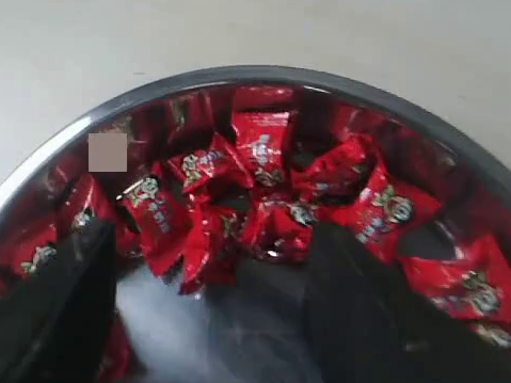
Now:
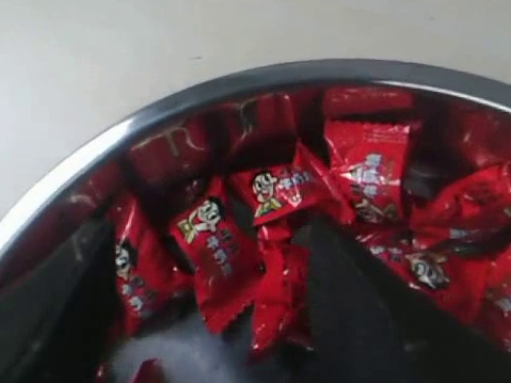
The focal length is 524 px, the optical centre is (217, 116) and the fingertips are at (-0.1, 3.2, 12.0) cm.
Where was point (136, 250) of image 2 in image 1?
[95, 215]
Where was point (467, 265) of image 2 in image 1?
[332, 210]
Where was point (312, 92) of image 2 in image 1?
[225, 91]
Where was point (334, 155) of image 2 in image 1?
[238, 137]
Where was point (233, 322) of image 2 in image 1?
[171, 268]
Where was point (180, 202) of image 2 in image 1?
[129, 180]
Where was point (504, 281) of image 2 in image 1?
[357, 219]
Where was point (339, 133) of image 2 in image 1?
[242, 121]
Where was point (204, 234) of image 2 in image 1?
[146, 201]
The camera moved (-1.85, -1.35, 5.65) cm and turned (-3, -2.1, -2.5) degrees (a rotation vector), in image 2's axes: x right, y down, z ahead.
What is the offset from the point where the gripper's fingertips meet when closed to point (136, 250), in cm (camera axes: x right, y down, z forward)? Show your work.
Same point in image 1: (95, 215)
Lens distortion: small
Corrected for the turn = (95, 215) rotated by (3, 2.1, 2.5) degrees = (112, 181)
Disparity in y = 181 − 250 = -69 px
Pixels from centre = 181 − 116 = 65 px
Depth = (focal length × move down − pixels from centre × move ahead) ÷ disparity = (524 × (-1.35) − 65 × 5.65) ÷ (-69) = (-707.4 − 367.25) ÷ (-69) = -1074.65 ÷ (-69) = 15.6 cm
Right of the camera = (x − centre x) × depth ÷ focal length = (136 − 217) × 15.6 ÷ 524 = -2.4 cm
Down from the camera = (y − centre y) × depth ÷ focal length = (250 − 116) × 15.6 ÷ 524 = 4.0 cm
From the fingertips = (right, down, depth) − fingertips = (-2.4, 4.0, 15.6) − (-0.1, 3.2, 12.0) = (-2.3, 0.8, 3.6) cm
Between the fingers? no
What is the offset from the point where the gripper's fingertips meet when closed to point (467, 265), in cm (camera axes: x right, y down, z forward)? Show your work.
Same point in image 1: (332, 210)
Lens distortion: small
Corrected for the turn = (332, 210) rotated by (3, 2.1, 2.5) degrees = (348, 188)
Disparity in x = 348 − 467 = -119 px
Pixels from centre = 348 − 217 = 131 px
Depth = (focal length × move right − pixels from centre × move ahead) ÷ disparity = (524 × (-1.85) − 131 × 5.65) ÷ (-119) = (-969.4 − 740.15) ÷ (-119) = -1709.55 ÷ (-119) = 14.4 cm
Right of the camera = (x − centre x) × depth ÷ focal length = (467 − 217) × 14.4 ÷ 524 = 6.9 cm
Down from the camera = (y − centre y) × depth ÷ focal length = (265 − 116) × 14.4 ÷ 524 = 4.1 cm
From the fingertips = (right, down, depth) − fingertips = (6.9, 4.1, 14.4) − (-0.1, 3.2, 12.0) = (7.0, 0.9, 2.4) cm
Between the fingers? no
